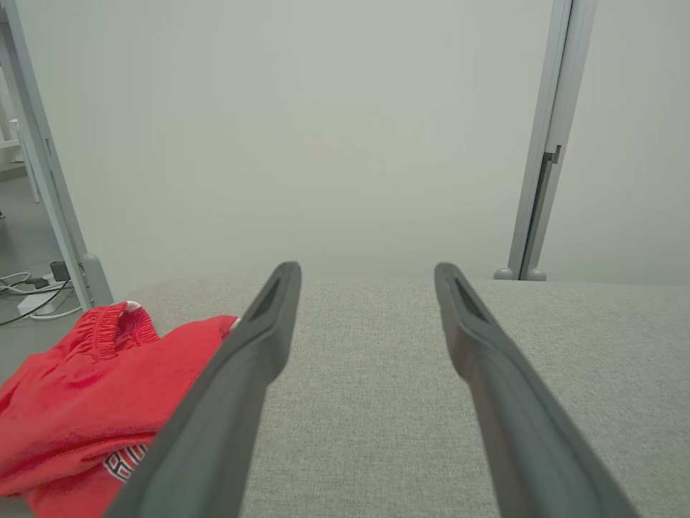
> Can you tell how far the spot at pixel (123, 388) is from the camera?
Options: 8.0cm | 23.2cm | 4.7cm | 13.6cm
23.2cm
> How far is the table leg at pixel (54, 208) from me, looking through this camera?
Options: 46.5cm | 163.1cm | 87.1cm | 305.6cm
87.1cm
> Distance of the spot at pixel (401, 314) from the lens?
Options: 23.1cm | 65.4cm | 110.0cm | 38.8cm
38.8cm
